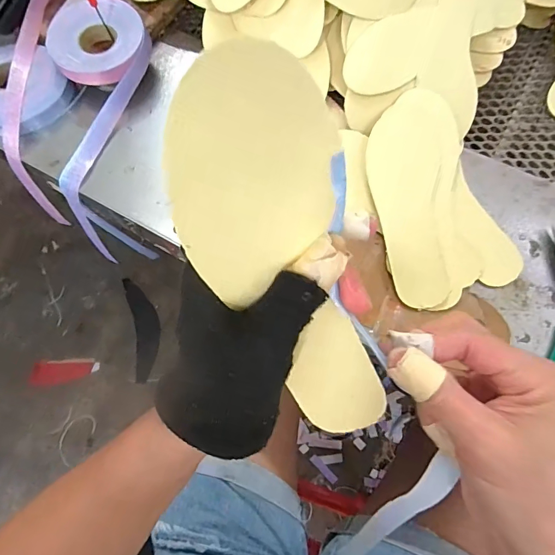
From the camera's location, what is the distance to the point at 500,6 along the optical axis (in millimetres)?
442

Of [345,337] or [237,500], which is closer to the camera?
[345,337]

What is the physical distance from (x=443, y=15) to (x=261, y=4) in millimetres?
190

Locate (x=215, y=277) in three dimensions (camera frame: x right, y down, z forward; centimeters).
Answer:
(-2.6, 0.0, 16.7)

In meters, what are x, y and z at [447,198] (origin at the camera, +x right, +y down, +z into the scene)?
(0.155, -0.072, 0.366)

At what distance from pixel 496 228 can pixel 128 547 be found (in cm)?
37.5

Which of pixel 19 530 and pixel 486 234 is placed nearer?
pixel 19 530

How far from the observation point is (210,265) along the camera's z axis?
0.162m

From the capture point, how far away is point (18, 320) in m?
1.104

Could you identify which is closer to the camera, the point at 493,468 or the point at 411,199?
the point at 493,468

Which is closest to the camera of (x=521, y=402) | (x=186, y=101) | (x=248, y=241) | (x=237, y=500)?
(x=186, y=101)

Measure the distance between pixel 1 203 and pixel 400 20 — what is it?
1256mm

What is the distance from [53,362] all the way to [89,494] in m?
0.987

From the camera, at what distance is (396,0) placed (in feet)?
1.354

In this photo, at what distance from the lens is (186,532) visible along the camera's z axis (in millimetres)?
387

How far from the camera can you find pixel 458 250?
35.5 cm

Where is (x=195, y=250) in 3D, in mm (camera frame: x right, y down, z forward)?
(-32, -10, 154)

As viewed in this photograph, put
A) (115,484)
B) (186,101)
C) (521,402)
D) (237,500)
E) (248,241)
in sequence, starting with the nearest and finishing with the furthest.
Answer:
(186,101) → (248,241) → (521,402) → (115,484) → (237,500)

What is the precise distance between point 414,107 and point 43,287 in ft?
3.607

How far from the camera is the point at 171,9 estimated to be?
481 millimetres

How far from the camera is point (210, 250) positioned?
15.8cm

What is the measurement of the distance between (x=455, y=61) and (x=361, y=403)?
14.83 inches

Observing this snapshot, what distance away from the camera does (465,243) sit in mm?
358
